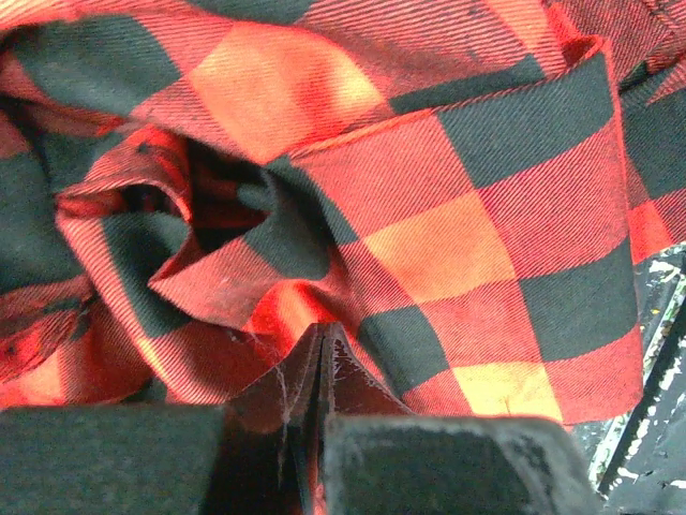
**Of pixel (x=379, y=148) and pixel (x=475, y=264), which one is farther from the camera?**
pixel (x=475, y=264)

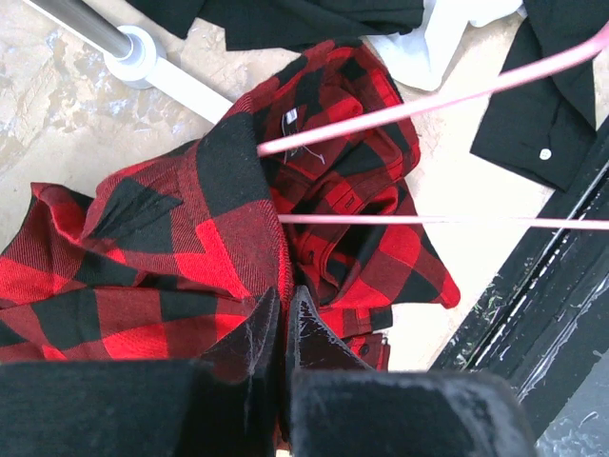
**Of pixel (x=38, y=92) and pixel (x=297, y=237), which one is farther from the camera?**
pixel (x=38, y=92)

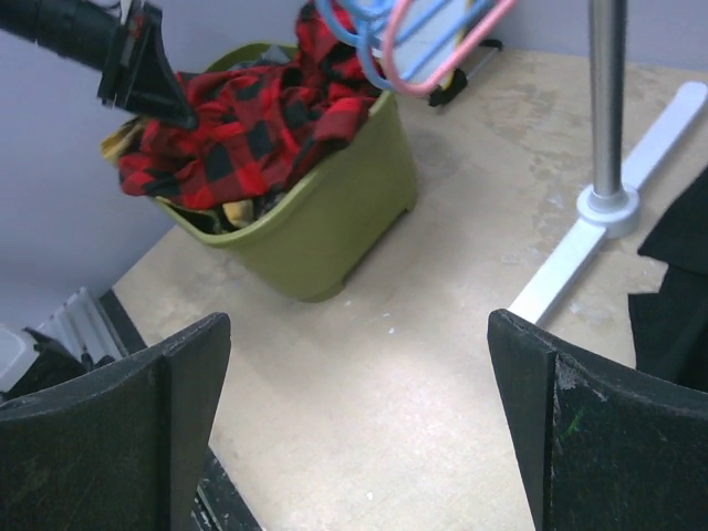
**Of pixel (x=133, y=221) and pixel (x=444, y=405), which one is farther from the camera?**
pixel (x=133, y=221)

